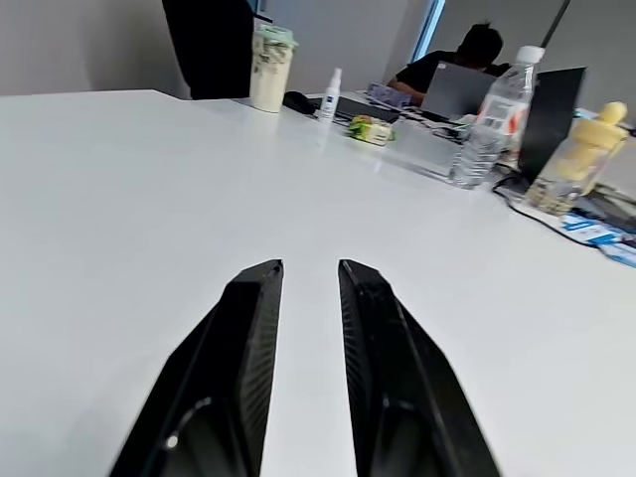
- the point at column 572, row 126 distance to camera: 546 mm
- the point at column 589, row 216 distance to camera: 622 mm
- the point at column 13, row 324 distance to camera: 148 mm
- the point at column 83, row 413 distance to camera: 127 mm
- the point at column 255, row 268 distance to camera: 88 mm
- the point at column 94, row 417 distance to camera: 127 mm
